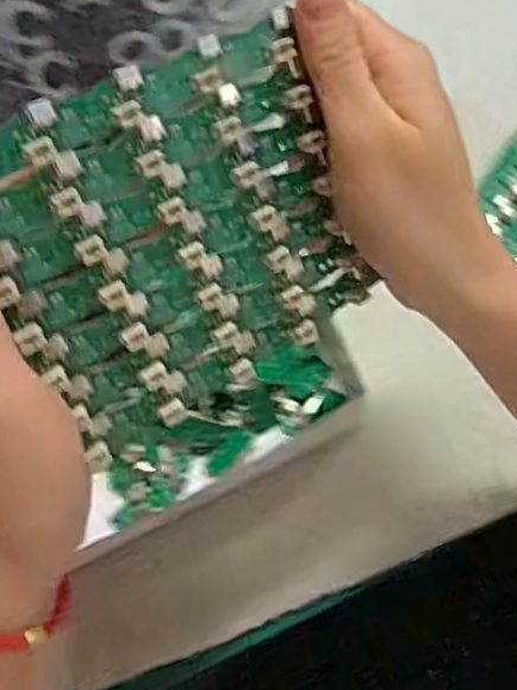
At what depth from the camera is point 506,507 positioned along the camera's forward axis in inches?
15.76

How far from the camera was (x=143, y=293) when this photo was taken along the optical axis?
272 mm

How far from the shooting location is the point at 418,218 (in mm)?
258

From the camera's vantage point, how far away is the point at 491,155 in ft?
1.549

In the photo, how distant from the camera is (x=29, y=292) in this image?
0.835 feet

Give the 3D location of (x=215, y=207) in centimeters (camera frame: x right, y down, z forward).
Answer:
(-1.4, -5.0, 27.4)

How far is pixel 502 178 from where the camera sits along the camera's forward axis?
0.465m

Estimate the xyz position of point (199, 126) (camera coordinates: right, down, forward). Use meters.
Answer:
(-0.019, -0.076, 0.264)

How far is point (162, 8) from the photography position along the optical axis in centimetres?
42.3

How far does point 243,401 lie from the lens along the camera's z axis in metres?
0.420

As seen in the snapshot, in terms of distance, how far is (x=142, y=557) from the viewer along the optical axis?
39.3 cm

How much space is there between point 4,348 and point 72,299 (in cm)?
3.1

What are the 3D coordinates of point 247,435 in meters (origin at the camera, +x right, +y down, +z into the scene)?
(-0.004, 0.048, 0.421)
